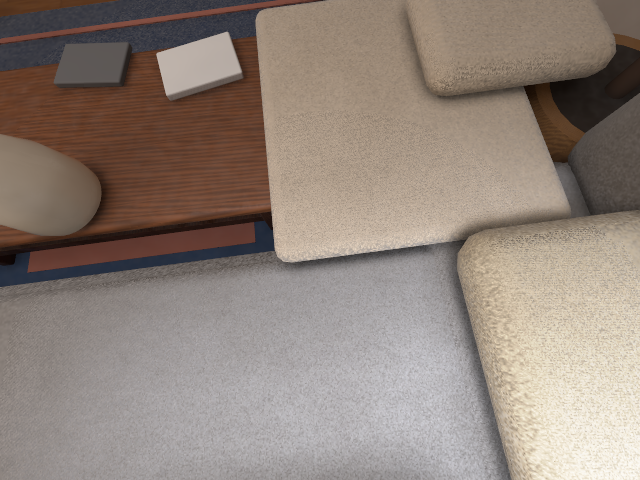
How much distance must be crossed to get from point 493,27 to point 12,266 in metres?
2.194

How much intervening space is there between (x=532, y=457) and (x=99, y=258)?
5.633 feet

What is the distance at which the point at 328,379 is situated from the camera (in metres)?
0.765

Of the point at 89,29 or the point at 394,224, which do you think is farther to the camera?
the point at 89,29

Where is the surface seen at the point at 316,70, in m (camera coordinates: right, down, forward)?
(-0.012, -0.557, 0.940)

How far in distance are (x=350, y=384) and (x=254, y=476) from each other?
12.71 inches

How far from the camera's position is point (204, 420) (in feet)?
2.464

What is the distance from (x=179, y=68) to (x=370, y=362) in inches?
48.95

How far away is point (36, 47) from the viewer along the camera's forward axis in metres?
1.769

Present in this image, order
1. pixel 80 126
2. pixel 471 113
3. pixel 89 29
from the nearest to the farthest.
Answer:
pixel 471 113
pixel 80 126
pixel 89 29

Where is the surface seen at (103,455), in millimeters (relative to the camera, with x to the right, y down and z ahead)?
(-559, 557, 739)

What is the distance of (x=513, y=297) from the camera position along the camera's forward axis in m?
0.627

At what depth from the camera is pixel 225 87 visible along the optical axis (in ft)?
3.643

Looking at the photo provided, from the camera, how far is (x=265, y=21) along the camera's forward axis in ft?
3.302

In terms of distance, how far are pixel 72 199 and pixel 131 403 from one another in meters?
0.631

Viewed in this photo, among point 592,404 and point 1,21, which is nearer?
point 592,404

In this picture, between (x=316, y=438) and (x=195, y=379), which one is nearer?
(x=316, y=438)

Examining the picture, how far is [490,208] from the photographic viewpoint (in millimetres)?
790

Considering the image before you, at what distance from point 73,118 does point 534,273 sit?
1.593m

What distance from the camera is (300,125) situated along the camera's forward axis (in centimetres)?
88.6

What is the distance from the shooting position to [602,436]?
0.545 metres

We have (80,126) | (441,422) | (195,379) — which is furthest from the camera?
(80,126)

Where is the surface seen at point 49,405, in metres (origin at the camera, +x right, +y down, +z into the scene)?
(-0.734, 0.449, 0.776)
